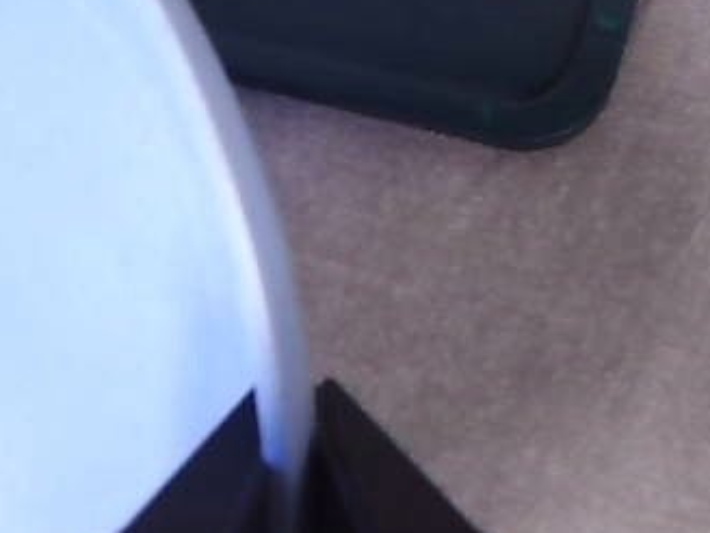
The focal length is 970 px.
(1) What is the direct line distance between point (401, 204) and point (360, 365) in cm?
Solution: 4.6 cm.
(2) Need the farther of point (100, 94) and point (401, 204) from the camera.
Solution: Point (401, 204).
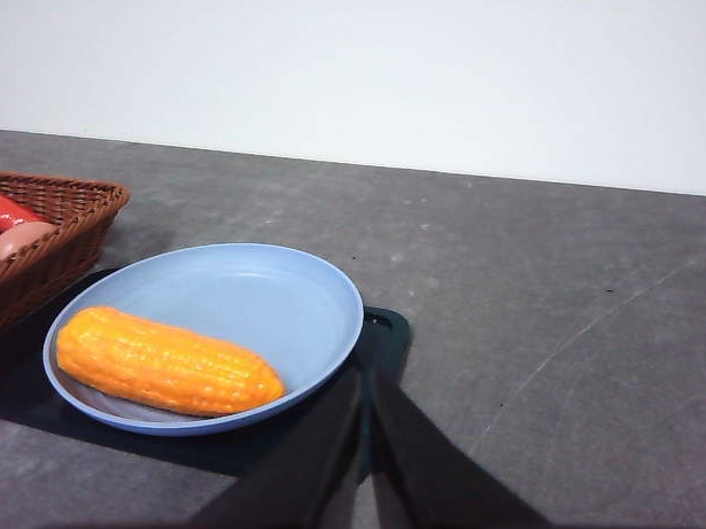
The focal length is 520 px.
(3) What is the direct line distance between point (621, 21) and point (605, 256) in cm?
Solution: 30.8 cm.
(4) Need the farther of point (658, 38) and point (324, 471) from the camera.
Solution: Point (658, 38).
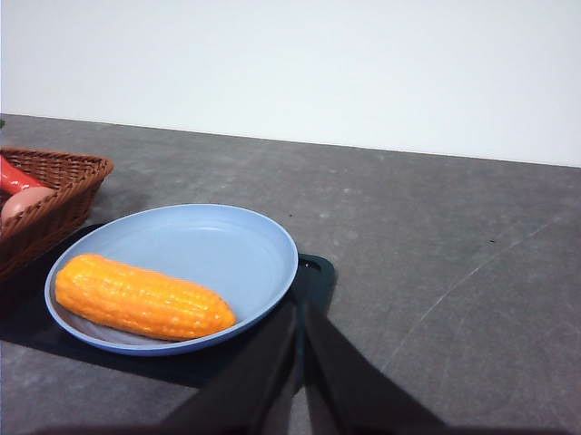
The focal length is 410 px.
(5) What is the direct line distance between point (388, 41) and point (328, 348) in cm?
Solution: 66.3 cm.
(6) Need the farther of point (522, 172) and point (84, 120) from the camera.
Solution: Point (84, 120).
